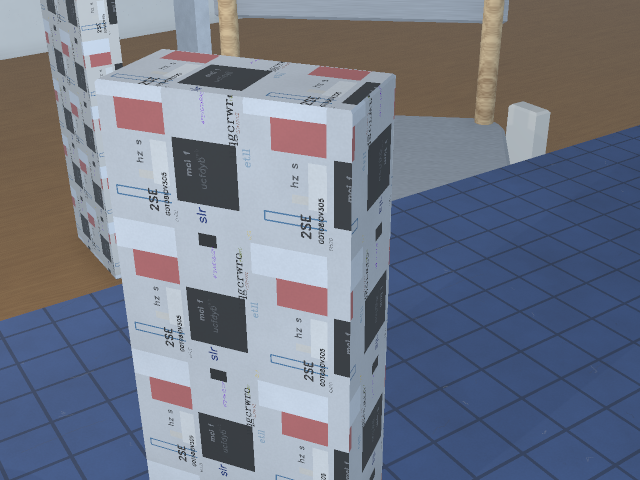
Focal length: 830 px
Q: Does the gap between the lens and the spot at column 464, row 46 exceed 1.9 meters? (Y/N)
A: Y
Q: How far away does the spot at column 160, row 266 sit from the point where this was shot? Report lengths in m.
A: Around 0.287 meters
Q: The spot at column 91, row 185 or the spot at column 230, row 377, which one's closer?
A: The spot at column 230, row 377
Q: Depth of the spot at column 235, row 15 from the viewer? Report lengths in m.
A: Around 1.207 meters
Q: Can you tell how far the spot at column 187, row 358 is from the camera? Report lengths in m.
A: Around 0.301 meters
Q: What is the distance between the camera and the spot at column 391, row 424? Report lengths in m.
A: Around 0.399 meters
